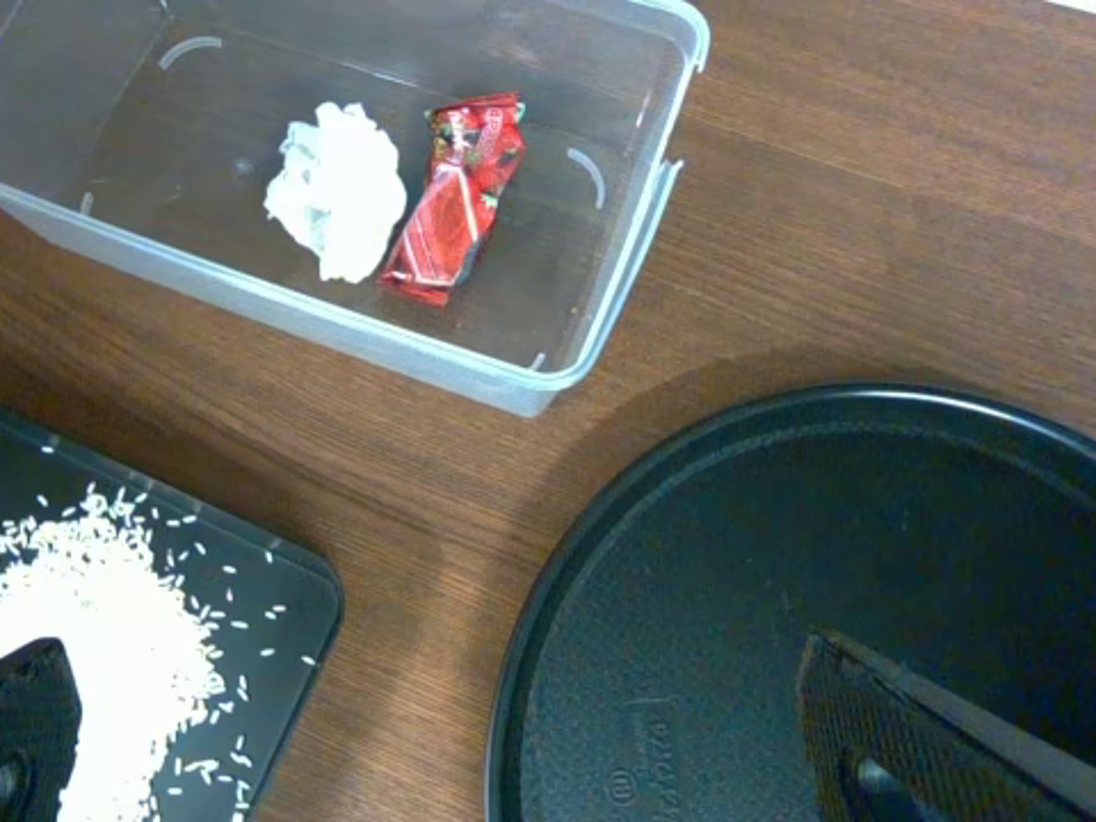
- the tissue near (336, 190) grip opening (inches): 2.7
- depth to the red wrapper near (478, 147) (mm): 381
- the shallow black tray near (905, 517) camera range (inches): 13.8
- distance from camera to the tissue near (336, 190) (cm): 36.8
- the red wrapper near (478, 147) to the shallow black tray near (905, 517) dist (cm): 27.7
